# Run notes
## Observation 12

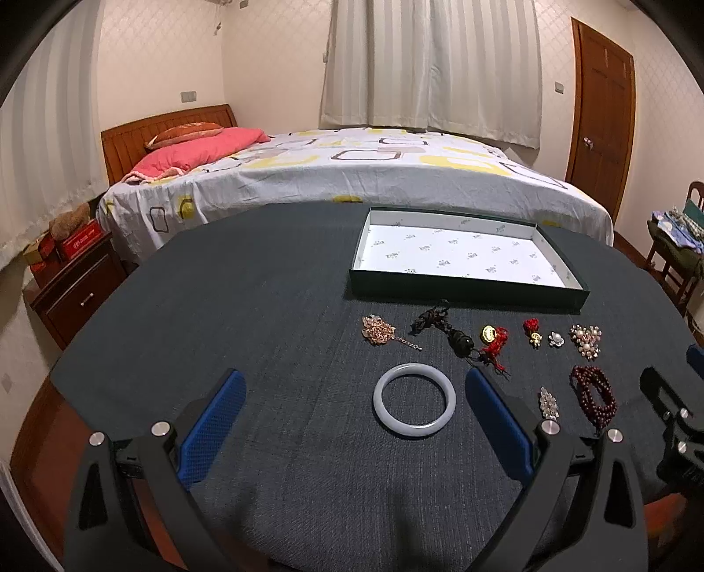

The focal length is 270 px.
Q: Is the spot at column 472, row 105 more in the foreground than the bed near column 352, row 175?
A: No
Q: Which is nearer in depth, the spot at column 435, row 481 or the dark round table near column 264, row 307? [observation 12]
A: The spot at column 435, row 481
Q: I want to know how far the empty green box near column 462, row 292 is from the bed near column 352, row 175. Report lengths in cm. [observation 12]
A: Around 48.1 centimetres
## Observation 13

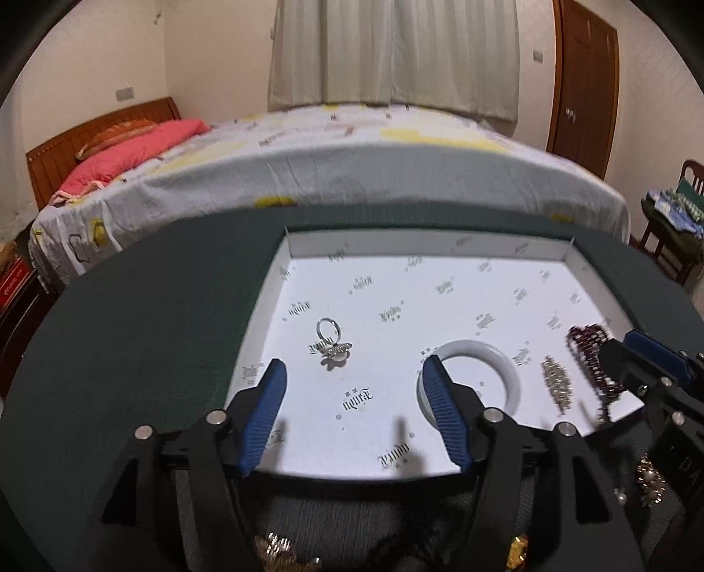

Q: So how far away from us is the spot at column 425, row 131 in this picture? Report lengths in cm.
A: Around 52.0 centimetres
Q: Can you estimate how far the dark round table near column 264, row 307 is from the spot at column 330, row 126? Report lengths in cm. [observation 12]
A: Around 191.6 centimetres
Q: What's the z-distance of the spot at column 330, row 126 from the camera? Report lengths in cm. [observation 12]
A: Around 173.0 centimetres
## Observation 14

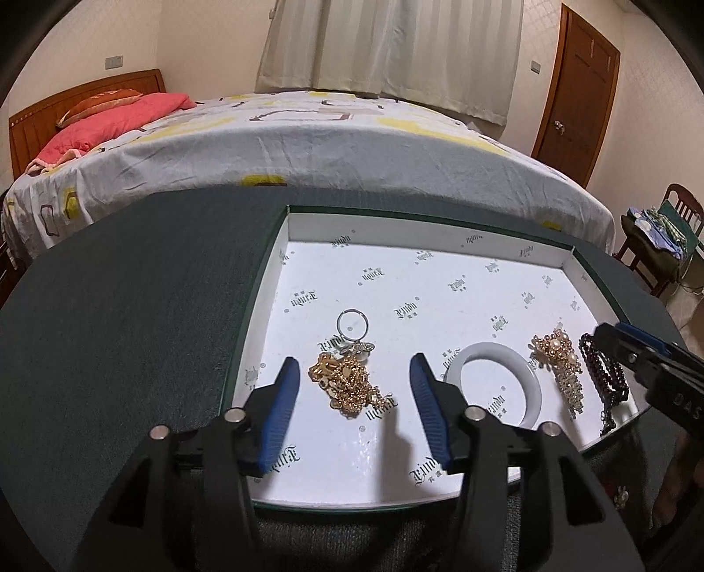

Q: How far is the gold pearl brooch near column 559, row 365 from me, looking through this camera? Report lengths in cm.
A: Around 15.3 centimetres
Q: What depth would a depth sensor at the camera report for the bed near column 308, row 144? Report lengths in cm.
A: Around 37.4 centimetres
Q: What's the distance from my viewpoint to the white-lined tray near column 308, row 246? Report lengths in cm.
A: Around 22.9 centimetres
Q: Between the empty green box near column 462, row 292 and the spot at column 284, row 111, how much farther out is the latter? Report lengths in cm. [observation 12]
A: Around 142.6 centimetres
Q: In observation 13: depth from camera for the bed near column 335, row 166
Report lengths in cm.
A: Around 41.4 centimetres
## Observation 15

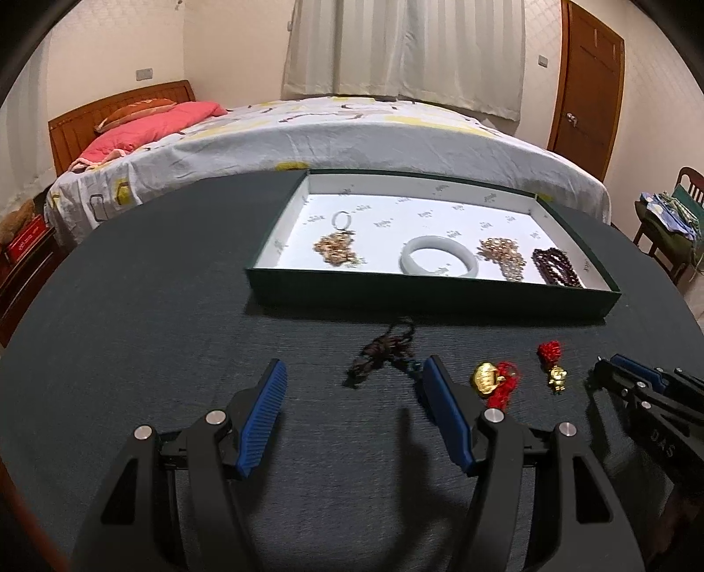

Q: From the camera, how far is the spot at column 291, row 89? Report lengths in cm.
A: Around 140.8 centimetres
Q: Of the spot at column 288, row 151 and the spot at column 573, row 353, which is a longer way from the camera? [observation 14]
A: The spot at column 288, row 151
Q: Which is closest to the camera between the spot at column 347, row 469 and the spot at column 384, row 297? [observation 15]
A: The spot at column 347, row 469
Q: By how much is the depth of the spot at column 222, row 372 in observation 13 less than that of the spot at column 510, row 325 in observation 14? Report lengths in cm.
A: 5.1 centimetres
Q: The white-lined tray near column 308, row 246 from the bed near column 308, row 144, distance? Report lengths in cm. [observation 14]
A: Around 24.5 centimetres
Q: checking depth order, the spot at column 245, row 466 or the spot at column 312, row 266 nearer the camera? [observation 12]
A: The spot at column 245, row 466
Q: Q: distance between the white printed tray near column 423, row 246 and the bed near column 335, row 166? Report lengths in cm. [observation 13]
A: Around 25.1 centimetres
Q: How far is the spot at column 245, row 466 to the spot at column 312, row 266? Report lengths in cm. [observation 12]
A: Around 27.6 centimetres
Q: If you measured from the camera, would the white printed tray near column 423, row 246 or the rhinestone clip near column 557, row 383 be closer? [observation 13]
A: The rhinestone clip
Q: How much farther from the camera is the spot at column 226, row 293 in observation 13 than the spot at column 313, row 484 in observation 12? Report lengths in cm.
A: 8.5 centimetres
